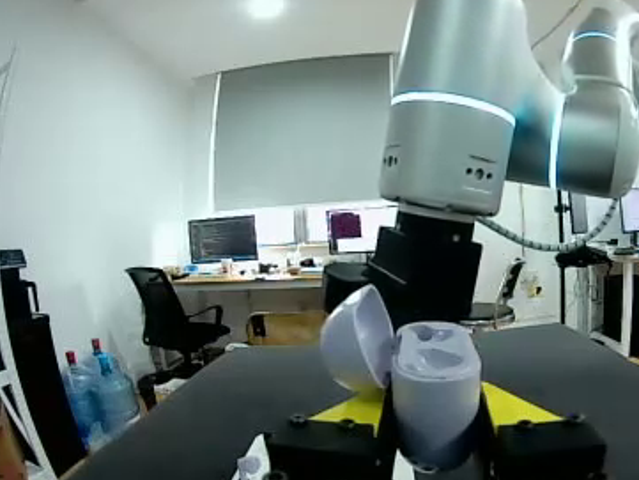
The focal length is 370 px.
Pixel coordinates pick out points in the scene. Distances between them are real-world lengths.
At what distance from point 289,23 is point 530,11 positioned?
172.0cm

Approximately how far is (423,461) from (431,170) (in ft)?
0.592

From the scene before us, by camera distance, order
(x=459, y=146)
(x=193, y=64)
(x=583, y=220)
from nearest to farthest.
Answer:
(x=459, y=146) → (x=583, y=220) → (x=193, y=64)

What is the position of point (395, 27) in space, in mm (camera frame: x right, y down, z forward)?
(467, -1600, 2447)

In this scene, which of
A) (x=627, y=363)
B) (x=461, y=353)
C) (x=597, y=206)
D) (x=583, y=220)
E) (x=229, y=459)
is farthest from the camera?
(x=597, y=206)

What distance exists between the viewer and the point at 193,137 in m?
3.265

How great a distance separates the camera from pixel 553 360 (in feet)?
1.463

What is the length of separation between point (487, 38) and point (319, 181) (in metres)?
2.853

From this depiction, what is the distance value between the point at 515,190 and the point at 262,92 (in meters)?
2.337

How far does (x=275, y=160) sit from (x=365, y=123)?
81.3 centimetres

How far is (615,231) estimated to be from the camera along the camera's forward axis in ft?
7.670

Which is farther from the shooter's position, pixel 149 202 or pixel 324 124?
pixel 324 124

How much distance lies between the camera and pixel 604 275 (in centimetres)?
213.3

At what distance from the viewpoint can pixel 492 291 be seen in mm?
2708

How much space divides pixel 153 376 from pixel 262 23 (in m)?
2.391

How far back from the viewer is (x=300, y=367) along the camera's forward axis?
0.592 metres

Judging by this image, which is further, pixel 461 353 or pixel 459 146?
pixel 459 146

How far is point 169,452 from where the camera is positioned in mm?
334

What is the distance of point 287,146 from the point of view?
3093 millimetres

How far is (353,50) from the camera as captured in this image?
2.851 meters

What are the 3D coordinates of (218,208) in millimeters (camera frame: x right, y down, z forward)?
(-907, -274, 3222)

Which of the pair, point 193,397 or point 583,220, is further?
point 583,220

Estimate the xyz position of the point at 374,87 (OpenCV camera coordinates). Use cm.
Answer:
(40.2, -127.8, 293.9)
